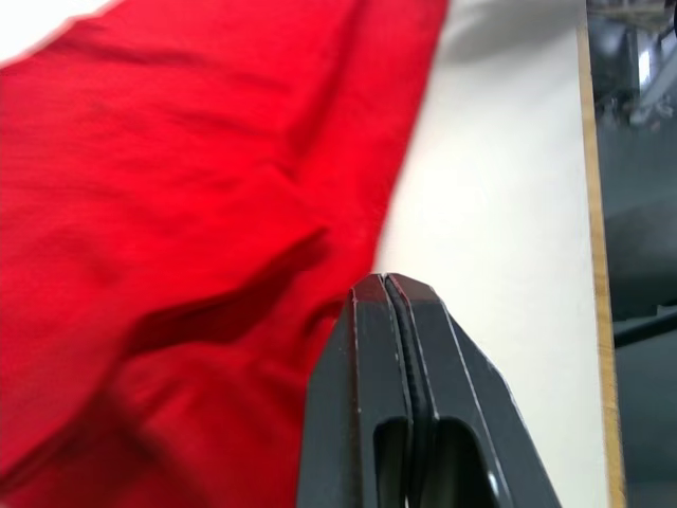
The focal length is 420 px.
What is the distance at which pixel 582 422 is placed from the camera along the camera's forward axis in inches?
4.68

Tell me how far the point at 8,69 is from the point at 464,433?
0.310m

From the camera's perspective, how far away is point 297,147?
191mm

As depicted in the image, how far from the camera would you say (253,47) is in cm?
24.1

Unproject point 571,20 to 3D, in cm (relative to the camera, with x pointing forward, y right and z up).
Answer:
(23.5, 13.4, 13.4)

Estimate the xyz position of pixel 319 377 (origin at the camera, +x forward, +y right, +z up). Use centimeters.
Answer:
(6.4, -0.3, -1.9)

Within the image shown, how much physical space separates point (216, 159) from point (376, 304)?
0.146 metres

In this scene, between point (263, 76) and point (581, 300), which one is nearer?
point (581, 300)

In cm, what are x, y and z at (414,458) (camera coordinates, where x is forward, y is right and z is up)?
(6.1, 1.1, -3.0)

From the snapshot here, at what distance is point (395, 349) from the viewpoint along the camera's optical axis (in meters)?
0.067

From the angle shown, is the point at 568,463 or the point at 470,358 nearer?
the point at 470,358

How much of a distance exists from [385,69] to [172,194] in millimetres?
127

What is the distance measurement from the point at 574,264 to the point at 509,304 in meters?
0.031

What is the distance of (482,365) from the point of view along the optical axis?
64 millimetres

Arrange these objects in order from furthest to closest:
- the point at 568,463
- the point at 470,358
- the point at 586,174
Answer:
the point at 586,174 > the point at 568,463 > the point at 470,358

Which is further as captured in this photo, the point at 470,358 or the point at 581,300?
the point at 581,300

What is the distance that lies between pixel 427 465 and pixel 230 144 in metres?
0.174

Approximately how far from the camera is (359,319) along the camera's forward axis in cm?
7.1

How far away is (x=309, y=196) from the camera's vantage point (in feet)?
0.577

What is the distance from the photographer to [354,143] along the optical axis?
192mm

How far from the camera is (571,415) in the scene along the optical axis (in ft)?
0.393

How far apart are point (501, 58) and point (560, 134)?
6.2 centimetres

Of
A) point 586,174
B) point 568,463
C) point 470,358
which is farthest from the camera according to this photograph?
point 586,174
